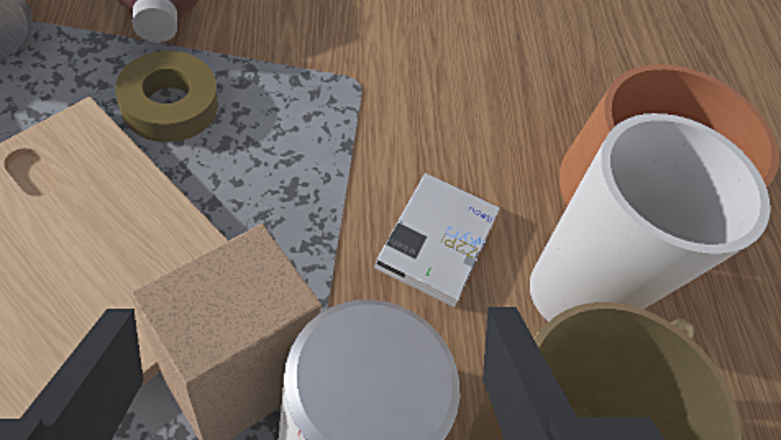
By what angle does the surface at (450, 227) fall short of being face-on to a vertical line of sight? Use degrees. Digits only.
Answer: 0
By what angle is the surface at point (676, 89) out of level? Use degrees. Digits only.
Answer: 90
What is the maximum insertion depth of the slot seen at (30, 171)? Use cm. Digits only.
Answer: 0.7
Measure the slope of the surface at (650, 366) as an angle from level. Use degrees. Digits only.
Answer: 89
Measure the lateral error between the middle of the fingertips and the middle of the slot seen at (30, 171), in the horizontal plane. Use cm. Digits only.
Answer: 24.1
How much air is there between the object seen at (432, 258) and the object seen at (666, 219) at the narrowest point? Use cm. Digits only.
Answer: 3.4
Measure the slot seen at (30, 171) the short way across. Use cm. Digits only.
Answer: 2.1
